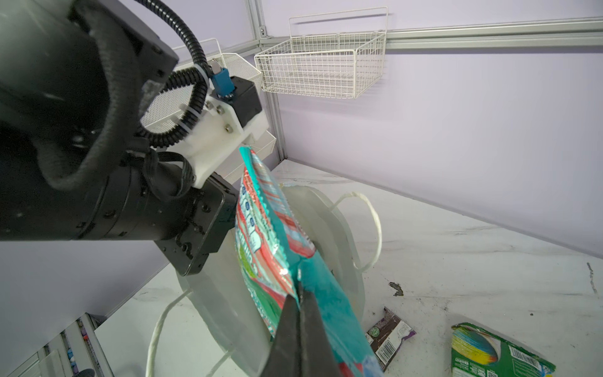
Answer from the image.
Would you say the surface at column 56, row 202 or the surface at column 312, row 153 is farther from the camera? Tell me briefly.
The surface at column 312, row 153 is further.
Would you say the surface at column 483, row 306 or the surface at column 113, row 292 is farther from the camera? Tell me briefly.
The surface at column 113, row 292 is further.
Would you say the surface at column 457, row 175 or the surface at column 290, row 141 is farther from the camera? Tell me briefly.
The surface at column 290, row 141 is further.
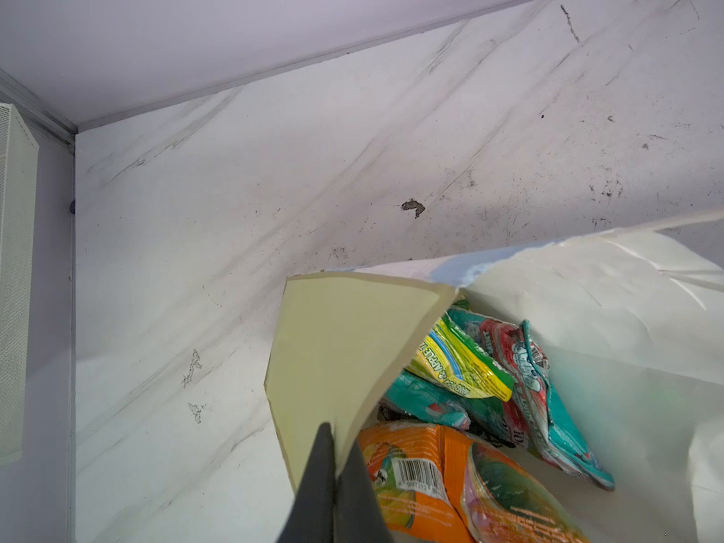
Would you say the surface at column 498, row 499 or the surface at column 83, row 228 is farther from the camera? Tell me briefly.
The surface at column 83, row 228 is further.
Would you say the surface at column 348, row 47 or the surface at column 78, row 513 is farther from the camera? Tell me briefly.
The surface at column 348, row 47 is further.
